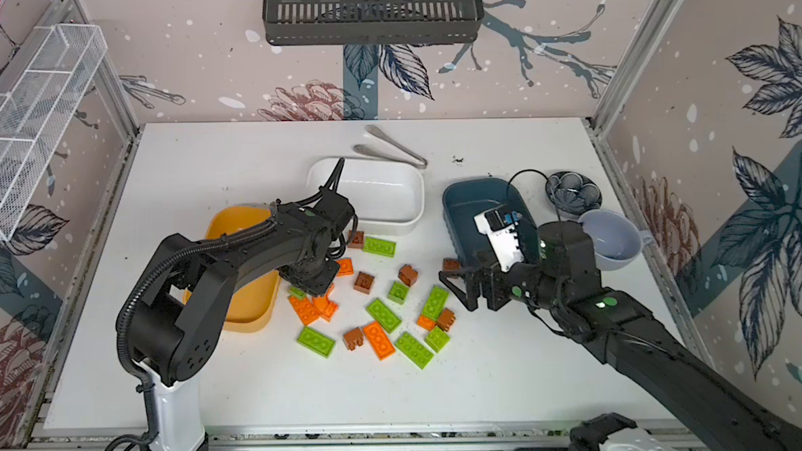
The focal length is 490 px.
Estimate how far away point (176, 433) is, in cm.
59.9
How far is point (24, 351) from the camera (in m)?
0.874
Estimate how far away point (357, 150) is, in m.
1.195
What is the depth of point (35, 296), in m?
0.911
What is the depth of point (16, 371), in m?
0.851
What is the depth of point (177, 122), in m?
1.291
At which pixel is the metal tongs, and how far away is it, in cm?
(386, 146), 121.4 cm
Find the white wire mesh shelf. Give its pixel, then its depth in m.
(17, 131), 0.806 m
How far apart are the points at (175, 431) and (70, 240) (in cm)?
59.3
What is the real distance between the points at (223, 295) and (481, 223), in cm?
42.2
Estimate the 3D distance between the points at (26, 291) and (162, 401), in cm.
49.5
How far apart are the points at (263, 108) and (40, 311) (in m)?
0.656
